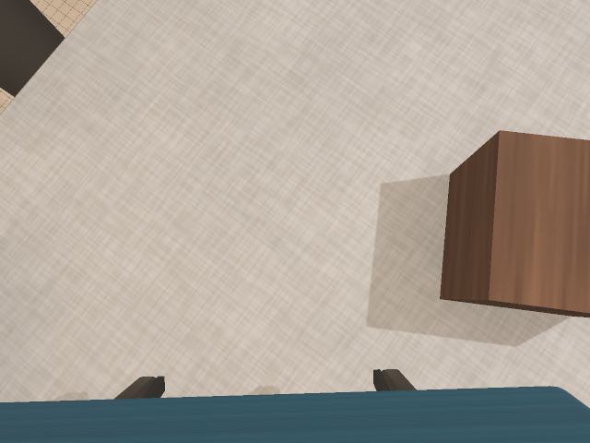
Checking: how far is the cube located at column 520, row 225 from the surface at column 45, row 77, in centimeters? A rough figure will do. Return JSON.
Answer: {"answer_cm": 23}
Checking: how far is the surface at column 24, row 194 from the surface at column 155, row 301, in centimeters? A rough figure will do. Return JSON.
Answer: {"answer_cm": 9}
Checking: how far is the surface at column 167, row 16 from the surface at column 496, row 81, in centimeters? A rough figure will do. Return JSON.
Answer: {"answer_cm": 17}
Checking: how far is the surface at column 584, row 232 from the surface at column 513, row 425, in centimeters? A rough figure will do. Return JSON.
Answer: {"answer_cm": 11}
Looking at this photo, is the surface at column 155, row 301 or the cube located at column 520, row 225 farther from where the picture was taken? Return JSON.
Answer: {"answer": "surface at column 155, row 301"}
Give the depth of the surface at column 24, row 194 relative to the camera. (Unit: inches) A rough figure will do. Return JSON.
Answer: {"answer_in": 9}
